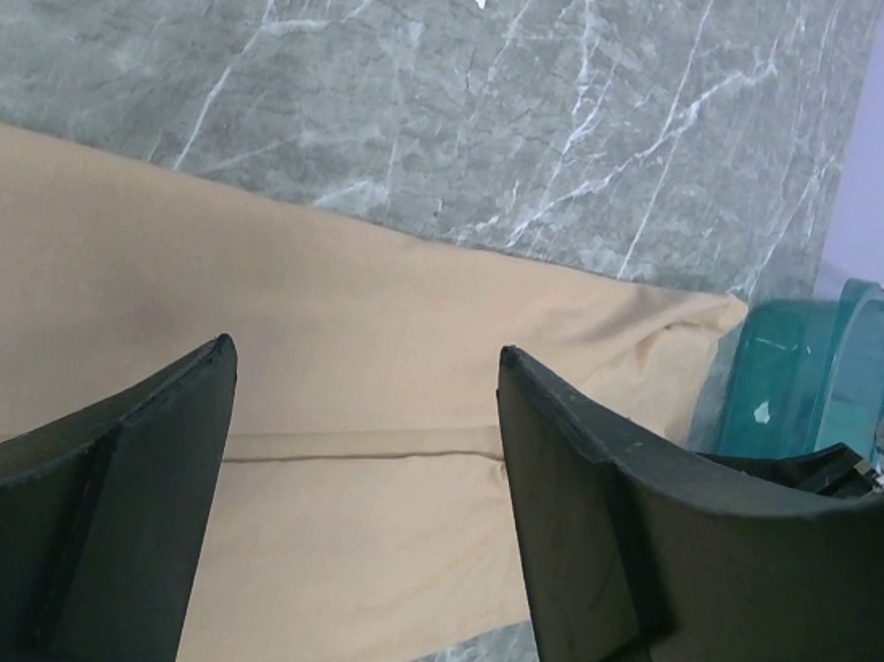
Along the tool's pointing axis, how far past the tip is the tan cloth at 55,269?
(A) 52 millimeters (B) 31 millimeters
Answer:
A
How far left or right of the fingertips is the tan cloth at 55,269?
(A) right 105 millimeters (B) left 105 millimeters
Answer:
B
